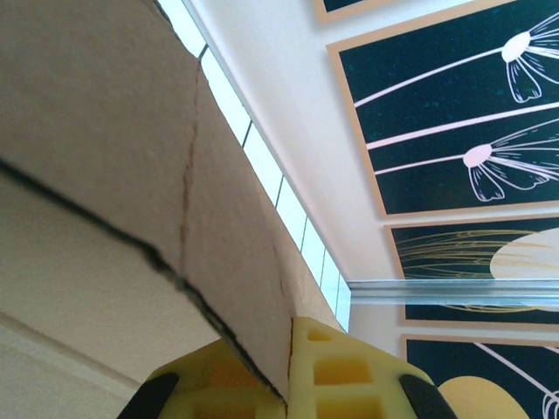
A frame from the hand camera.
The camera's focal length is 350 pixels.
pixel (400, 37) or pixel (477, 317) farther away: pixel (477, 317)
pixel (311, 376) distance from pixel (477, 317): 0.778 meters
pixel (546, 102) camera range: 0.374 meters
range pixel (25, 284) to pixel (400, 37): 0.372 meters
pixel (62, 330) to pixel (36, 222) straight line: 0.062 meters
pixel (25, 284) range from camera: 0.176 meters
